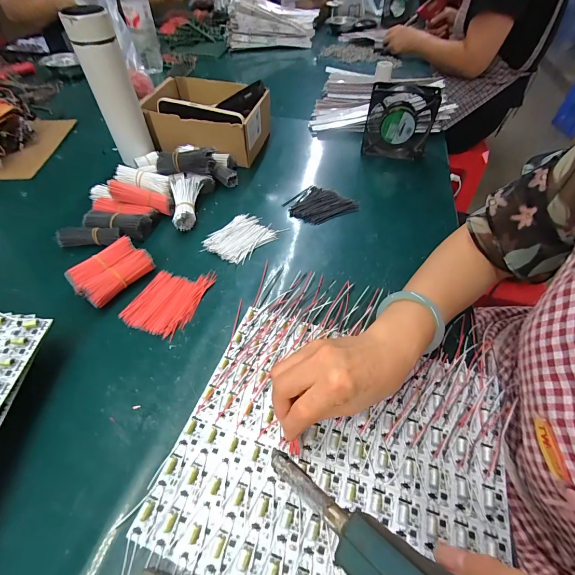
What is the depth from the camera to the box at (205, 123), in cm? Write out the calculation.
Edge pixels: (141, 104), (270, 131)
True span across the line of sight ≈ 26.2 cm
Span in the image = √((270 − 141)² + (131 − 104)²) = 132 px
Focal length ≈ 310 px
Depth = focal length × true span ÷ span in the image = 310 × 26.2 ÷ 132 = 61.5 cm
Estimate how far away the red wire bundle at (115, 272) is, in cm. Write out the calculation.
Edge pixels: (80, 295), (143, 249)
True span across the line of sight ≈ 10.3 cm
Span in the image = √((143 − 80)² + (295 − 249)²) = 78 px
Depth = focal length × true span ÷ span in the image = 310 × 10.3 ÷ 78 = 40.9 cm
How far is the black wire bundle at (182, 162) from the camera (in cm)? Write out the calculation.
Edge pixels: (156, 162), (215, 162)
True span across the line of sight ≈ 9.8 cm
Span in the image = 215 − 156 = 59 px
Depth = focal length × true span ÷ span in the image = 310 × 9.8 ÷ 59 = 51.5 cm
